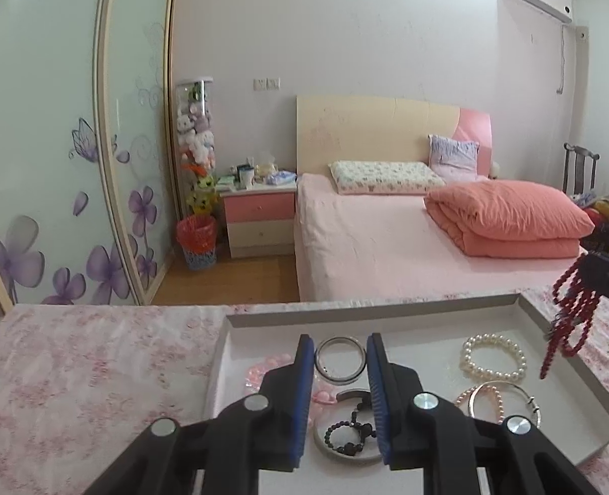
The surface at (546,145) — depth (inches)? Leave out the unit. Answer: 82.3
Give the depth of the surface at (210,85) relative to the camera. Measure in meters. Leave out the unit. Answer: 1.776
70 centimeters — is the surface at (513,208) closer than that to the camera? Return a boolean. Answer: False
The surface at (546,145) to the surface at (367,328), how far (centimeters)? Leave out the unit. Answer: 299.4
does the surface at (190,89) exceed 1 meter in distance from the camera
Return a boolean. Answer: True
